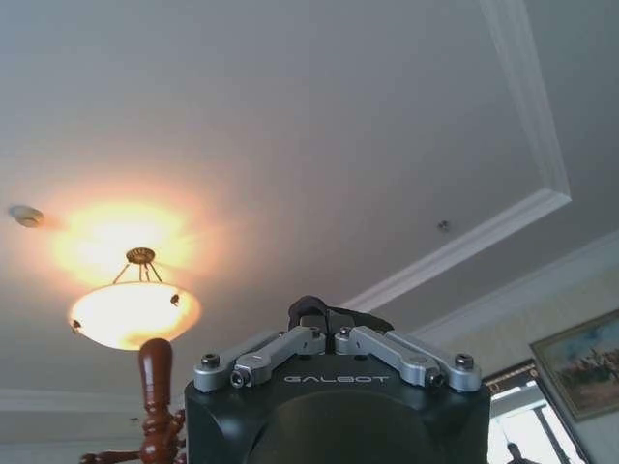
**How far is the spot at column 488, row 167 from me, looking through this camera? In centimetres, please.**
214.3 cm.

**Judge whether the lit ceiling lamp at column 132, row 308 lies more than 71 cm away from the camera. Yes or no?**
Yes.

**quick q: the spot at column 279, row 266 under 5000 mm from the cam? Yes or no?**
Yes.

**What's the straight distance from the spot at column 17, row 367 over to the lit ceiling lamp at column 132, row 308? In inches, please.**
66.5 in.

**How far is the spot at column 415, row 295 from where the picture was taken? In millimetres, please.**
2981 mm.

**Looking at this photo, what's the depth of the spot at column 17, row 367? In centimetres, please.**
262.9 cm.

